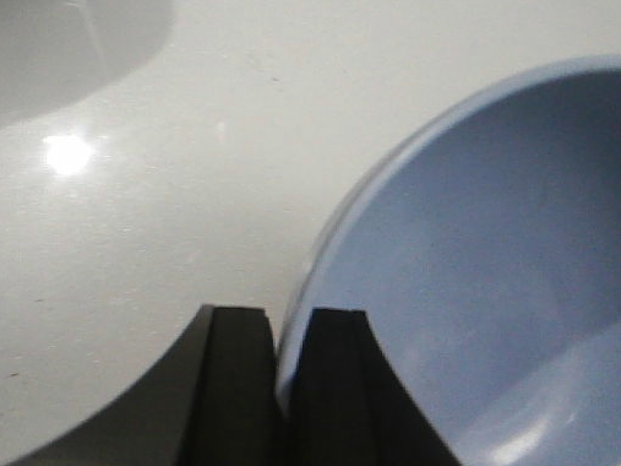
depth to the spot at (94, 152) - 318 mm.
the spot at (611, 10) camera range - 367 mm.
distance from camera to the spot at (564, 102) - 138 mm.
nearer to lens (the spot at (265, 256) / the spot at (470, 364)) - The spot at (470, 364).
the spot at (517, 420) or the spot at (28, 117) farther away - The spot at (28, 117).
real distance the spot at (517, 420) to the spot at (28, 117) - 283 mm.
